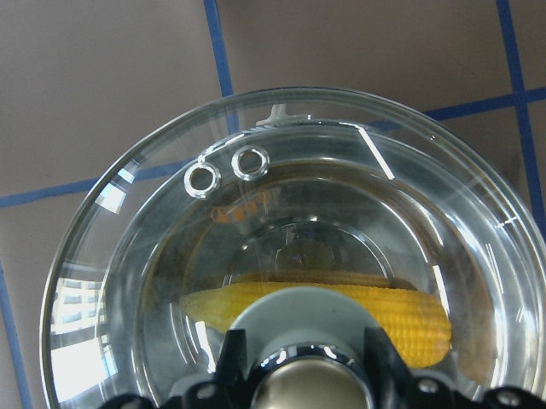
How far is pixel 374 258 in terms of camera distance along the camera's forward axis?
0.950ft

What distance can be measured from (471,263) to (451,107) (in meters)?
0.155

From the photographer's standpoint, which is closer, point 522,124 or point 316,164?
point 316,164

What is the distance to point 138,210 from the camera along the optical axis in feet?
0.720

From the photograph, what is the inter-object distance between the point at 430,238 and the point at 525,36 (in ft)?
0.673

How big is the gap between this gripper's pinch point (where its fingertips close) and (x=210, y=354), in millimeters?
128

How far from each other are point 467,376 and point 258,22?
0.309 metres

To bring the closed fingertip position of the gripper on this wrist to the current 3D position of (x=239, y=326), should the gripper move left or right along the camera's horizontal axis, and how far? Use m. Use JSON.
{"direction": "left", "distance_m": 0.026}

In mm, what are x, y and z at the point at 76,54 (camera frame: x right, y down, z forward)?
(-181, -133, 353)

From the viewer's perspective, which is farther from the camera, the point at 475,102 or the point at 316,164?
the point at 475,102

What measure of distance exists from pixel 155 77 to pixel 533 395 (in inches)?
13.46

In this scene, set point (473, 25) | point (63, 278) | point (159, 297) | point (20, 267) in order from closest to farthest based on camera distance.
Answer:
point (63, 278)
point (159, 297)
point (473, 25)
point (20, 267)

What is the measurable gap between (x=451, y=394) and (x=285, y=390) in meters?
0.049

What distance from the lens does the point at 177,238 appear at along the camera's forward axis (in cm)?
25.0

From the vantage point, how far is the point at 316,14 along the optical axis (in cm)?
33.6

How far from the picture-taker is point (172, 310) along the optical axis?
0.836 feet

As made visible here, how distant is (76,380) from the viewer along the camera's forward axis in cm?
19.7

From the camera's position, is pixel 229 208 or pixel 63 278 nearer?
pixel 63 278

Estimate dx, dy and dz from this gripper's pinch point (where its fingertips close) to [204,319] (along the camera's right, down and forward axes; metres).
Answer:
(-0.060, 0.018, 0.102)

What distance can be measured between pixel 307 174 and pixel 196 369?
0.147 metres

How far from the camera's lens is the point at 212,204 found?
25.5 cm

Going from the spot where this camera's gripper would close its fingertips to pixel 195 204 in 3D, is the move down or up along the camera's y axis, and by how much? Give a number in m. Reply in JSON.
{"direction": "up", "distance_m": 0.059}

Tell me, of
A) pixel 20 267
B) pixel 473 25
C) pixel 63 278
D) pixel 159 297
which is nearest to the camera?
pixel 63 278

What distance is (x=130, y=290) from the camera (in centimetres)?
23.1

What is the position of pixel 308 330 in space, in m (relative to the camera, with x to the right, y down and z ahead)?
(0.011, 0.048, 0.148)

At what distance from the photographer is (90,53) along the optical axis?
352mm

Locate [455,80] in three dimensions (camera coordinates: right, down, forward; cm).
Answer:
(14.9, -10.2, 32.9)
